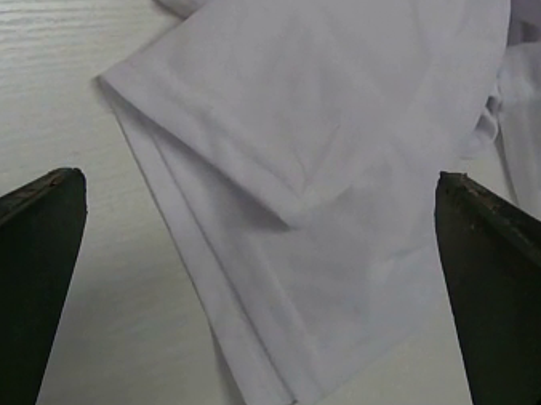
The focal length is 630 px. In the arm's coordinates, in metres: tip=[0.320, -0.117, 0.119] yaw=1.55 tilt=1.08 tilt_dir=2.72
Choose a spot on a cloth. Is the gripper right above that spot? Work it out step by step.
Cloth: at (421, 5)
Going straight down, the gripper lands at: (97, 172)
Error right in the picture ≈ 0.130 m
Error up in the picture ≈ 0.074 m
Picture right, in the arm's axes = (cos(yaw), sin(yaw)) = (cos(1.55), sin(1.55)) = (0.021, 1.000)
Picture up, in the arm's axes = (-sin(yaw), cos(yaw)) = (-1.000, 0.021)
Move = error right × picture right + error up × picture up = 0.130 × (0.021, 1.000) + 0.074 × (-1.000, 0.021) = (-0.071, 0.132) m
Target = tip + move = (0.320, -0.117) + (-0.071, 0.132) = (0.249, 0.015) m
Length of the move = √((-0.071)² + 0.132²) = 0.150 m
Lined up (within 0.02 m)? 0.150 ≥ 0.02, so no
